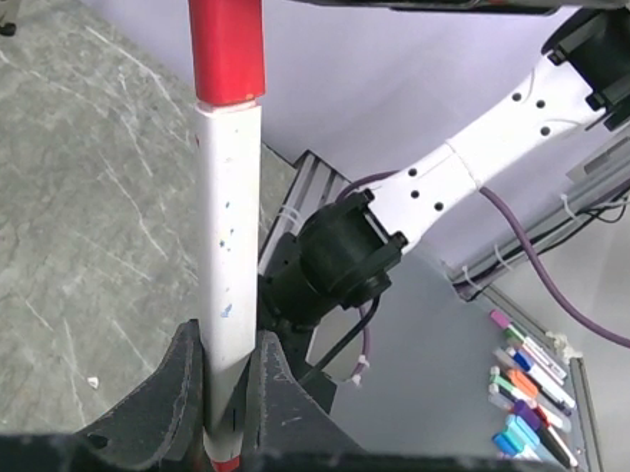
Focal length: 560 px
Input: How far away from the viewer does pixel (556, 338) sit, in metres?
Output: 0.933
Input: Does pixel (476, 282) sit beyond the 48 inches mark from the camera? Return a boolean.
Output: false
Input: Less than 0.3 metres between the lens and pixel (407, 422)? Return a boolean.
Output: false
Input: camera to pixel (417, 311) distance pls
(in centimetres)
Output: 72.9
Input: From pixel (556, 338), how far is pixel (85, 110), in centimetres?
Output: 78.3
